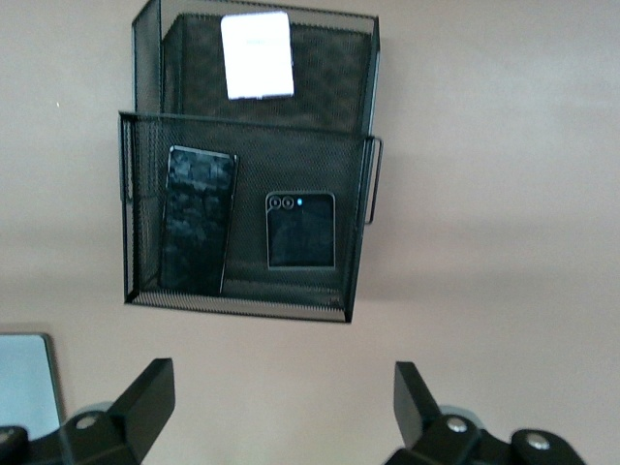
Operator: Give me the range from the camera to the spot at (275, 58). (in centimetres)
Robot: About 48.3 centimeters.
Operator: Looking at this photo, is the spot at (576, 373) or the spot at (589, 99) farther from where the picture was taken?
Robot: It's the spot at (576, 373).
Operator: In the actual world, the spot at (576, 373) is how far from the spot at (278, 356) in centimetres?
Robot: 47.7 centimeters
